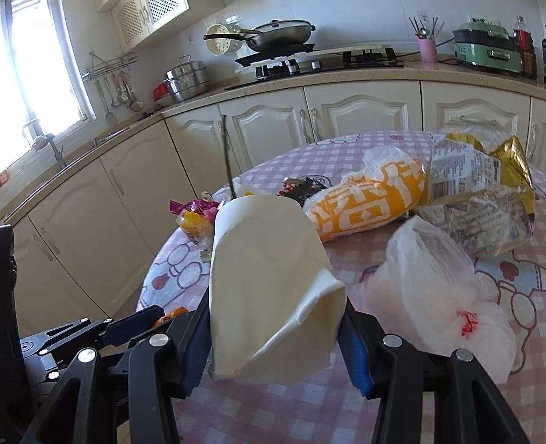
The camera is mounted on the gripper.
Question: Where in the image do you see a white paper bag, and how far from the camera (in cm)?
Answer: 271,273, 10.8 centimeters

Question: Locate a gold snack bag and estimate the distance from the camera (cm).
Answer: 482,181, 17.0 centimeters

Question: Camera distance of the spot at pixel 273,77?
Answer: 96.7 centimeters.

